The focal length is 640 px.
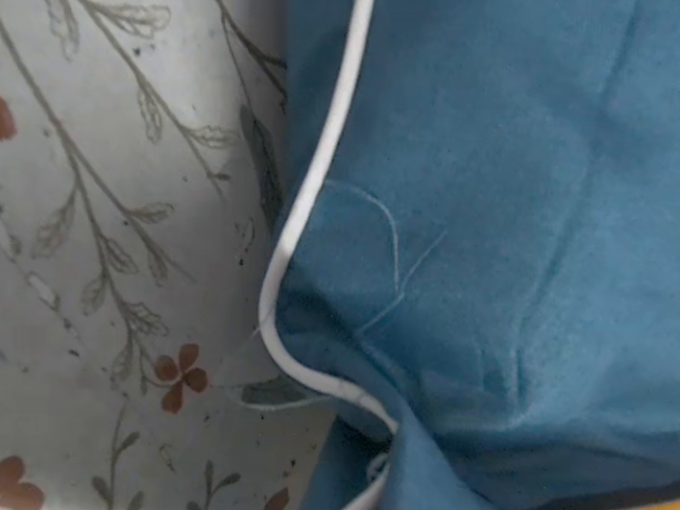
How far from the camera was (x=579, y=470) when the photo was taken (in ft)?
0.449

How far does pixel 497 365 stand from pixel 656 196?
4.8 centimetres

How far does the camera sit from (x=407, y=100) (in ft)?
0.397

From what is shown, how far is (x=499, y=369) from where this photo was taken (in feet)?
0.408

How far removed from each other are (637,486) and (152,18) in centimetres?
13.6

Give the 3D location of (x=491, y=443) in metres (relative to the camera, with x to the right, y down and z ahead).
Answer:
(0.030, 0.036, 0.129)

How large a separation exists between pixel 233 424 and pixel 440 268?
6.4 centimetres

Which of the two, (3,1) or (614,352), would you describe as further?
(614,352)

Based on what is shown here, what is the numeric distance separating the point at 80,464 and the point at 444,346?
7.6 centimetres

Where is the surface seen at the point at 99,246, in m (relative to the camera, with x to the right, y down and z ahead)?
(-0.046, -0.001, 0.122)

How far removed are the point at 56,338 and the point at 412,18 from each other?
8.3 cm

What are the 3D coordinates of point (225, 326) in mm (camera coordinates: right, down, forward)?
(-27, 16, 146)

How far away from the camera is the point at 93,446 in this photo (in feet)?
0.408

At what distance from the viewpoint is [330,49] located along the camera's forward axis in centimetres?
12.5

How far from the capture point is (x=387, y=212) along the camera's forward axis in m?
0.124

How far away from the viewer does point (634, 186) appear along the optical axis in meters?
0.134

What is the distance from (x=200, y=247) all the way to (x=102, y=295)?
0.94 inches

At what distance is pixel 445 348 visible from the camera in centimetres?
12.6

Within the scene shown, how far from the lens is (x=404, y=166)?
0.402ft
